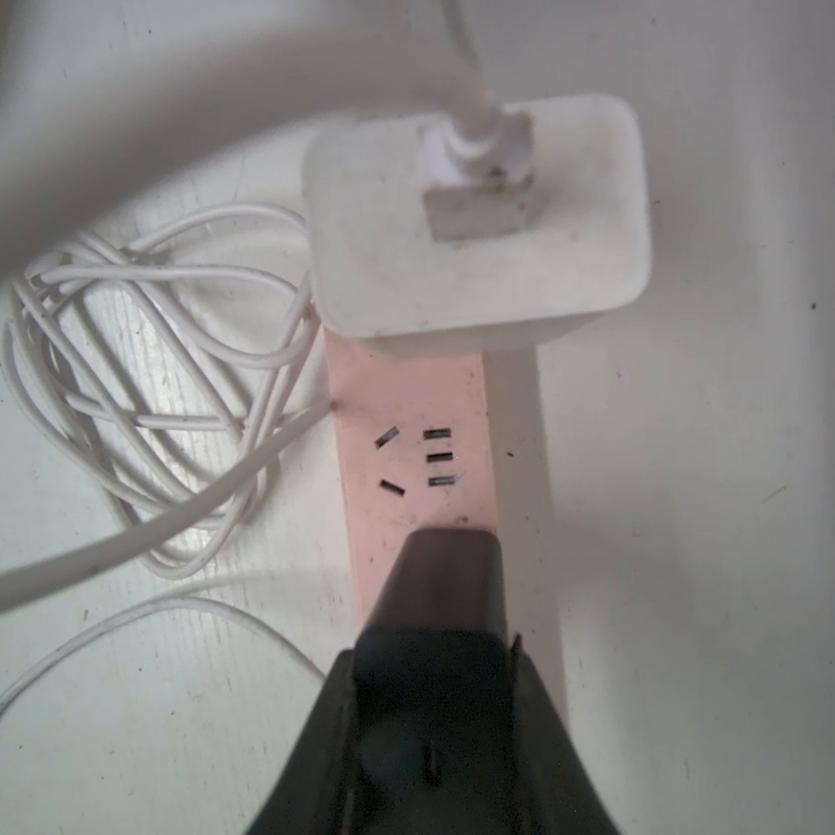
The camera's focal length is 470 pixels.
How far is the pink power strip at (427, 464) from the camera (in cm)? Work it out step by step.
Physical size ~ 4.2 cm
Edges: (341, 474), (491, 457)
Size in pixels = sqrt((491 - 341)**2 + (474 - 457)**2) = 151 px
Distance from the camera = focal length * physical size / size in pixels = 470 * 4.2 / 151 = 13.1 cm
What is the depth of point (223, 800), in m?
0.17
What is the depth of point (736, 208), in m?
0.15
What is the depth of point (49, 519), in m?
0.17
